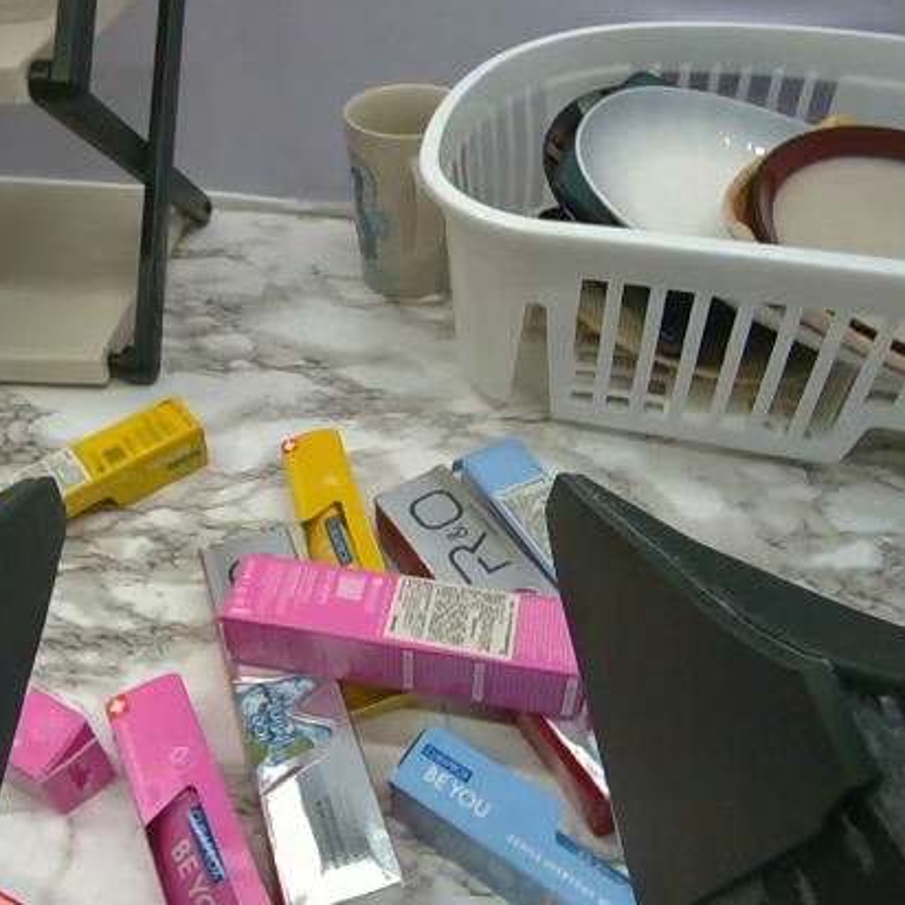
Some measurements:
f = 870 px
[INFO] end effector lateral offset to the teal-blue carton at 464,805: Right 5.8 cm
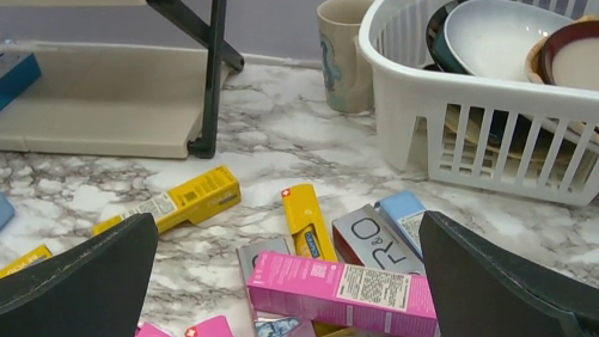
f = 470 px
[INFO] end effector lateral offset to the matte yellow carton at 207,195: Left 9.9 cm
